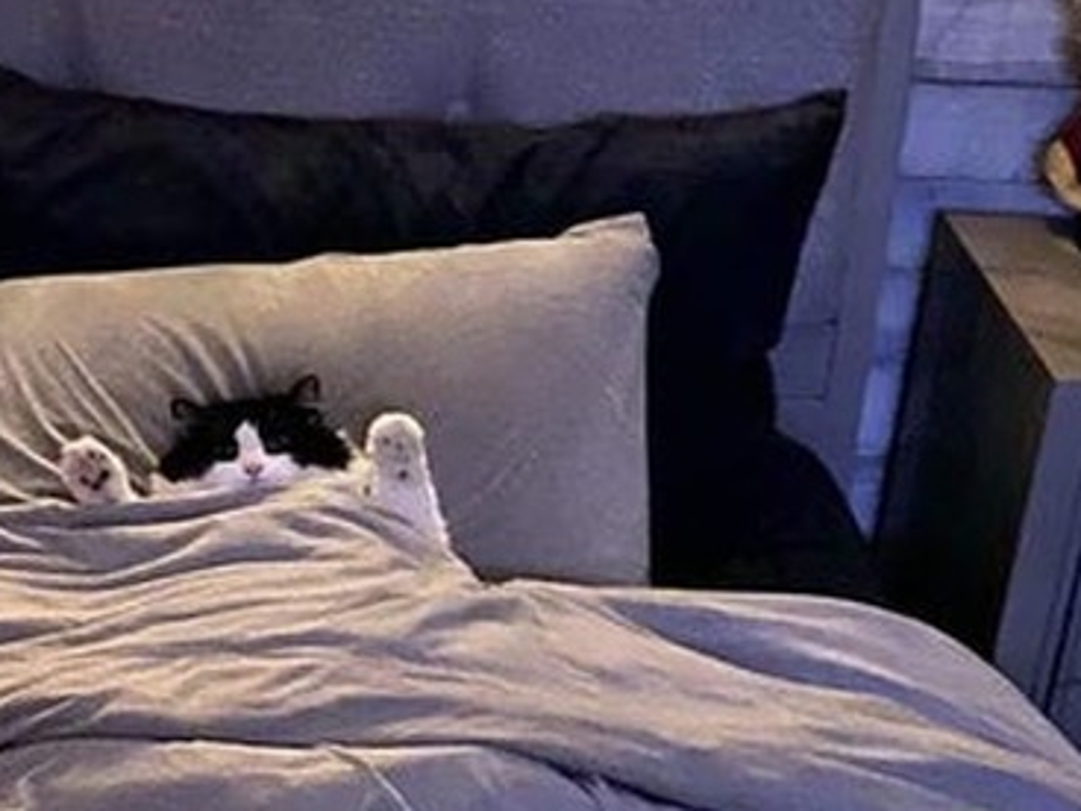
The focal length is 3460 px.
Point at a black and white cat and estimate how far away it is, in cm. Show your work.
Position in the image: (268, 456)
Opposite edges: (60, 451), (427, 459)
Apparent span = sqrt((427 - 60)^2 + (459 - 451)^2) = 367 px
True span ≈ 26.4 cm
Distance = focal length * true span / apparent span = 3460 * 26.4 / 367 = 248.9 cm
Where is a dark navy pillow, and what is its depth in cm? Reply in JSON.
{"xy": [395, 192], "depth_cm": 274.5}
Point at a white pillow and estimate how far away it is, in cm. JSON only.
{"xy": [371, 345], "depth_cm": 257.4}
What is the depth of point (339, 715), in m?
2.216
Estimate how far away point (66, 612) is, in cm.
235.1
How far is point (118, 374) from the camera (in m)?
2.591
